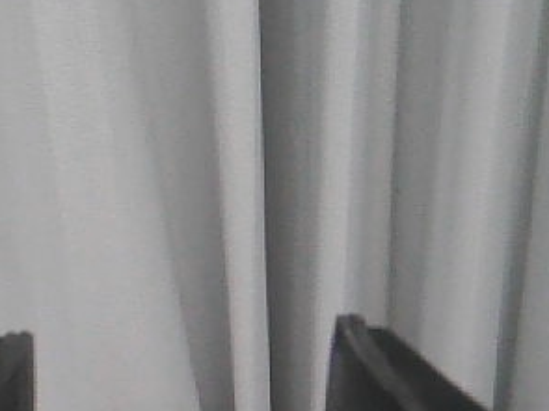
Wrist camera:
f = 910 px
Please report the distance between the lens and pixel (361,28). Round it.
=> approx. 62 cm
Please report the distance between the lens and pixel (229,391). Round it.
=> approx. 70 cm
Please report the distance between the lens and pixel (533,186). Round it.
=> approx. 72 cm
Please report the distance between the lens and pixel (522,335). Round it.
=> approx. 76 cm
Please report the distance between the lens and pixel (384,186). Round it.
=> approx. 69 cm
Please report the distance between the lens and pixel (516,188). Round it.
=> approx. 70 cm
